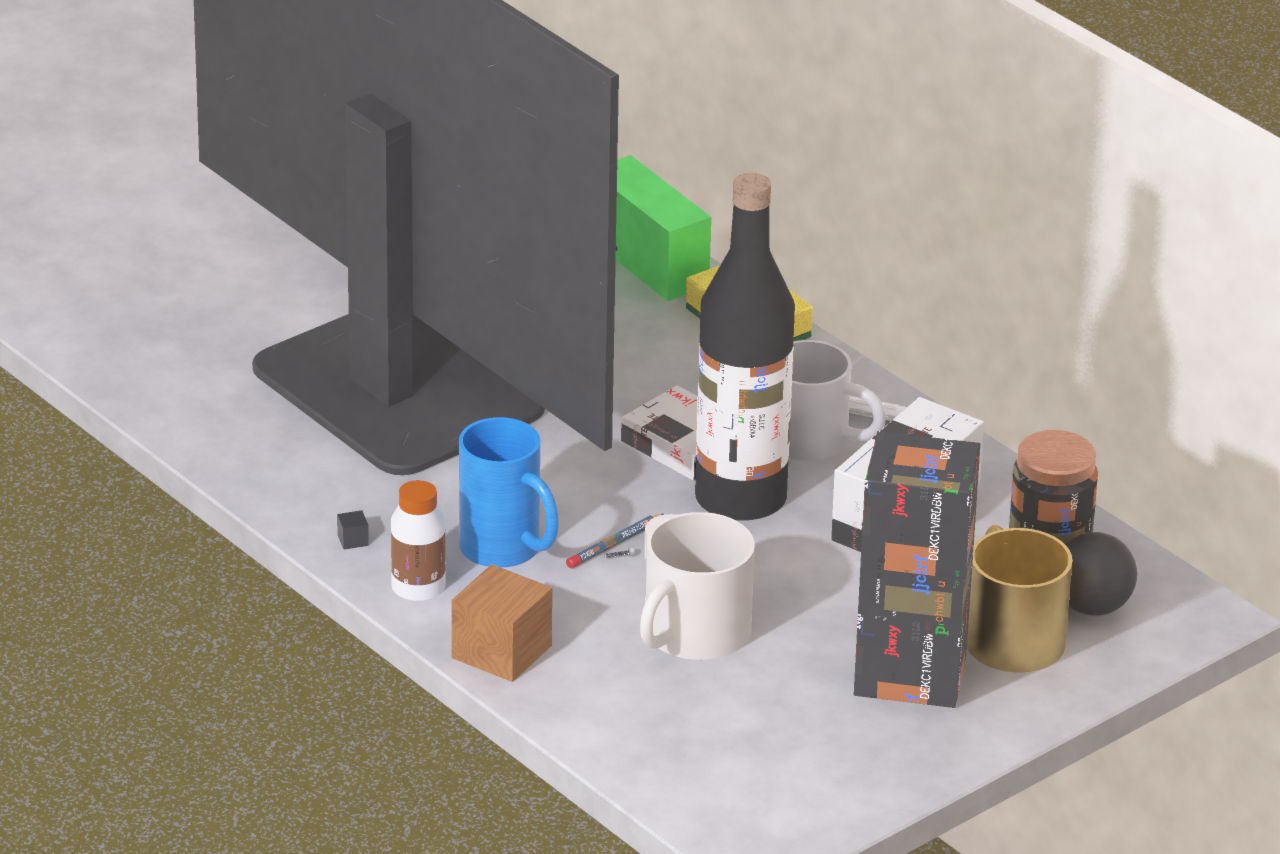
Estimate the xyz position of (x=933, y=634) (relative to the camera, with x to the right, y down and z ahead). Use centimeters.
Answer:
(22.7, 16.0, 398.3)

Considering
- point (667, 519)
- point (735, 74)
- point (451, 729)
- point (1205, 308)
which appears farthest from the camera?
point (451, 729)

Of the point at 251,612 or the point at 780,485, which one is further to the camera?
the point at 251,612

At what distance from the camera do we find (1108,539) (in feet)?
13.443

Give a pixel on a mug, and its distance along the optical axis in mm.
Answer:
(825, 402), 4266 mm

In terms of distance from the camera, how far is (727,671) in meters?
4.054

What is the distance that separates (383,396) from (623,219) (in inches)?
12.25

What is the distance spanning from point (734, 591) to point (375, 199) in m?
0.470

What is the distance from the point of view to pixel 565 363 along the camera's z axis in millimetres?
4140

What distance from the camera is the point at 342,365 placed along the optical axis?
4.384m

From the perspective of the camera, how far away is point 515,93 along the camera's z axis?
4059 millimetres

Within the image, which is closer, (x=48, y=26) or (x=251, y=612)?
(x=48, y=26)

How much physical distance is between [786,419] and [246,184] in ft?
1.840

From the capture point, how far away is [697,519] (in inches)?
160.99

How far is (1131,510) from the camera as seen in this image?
4.793 meters

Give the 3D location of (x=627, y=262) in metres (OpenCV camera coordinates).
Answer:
(-0.011, -0.144, 4.531)

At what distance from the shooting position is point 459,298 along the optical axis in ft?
13.890

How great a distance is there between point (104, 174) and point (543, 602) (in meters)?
0.819
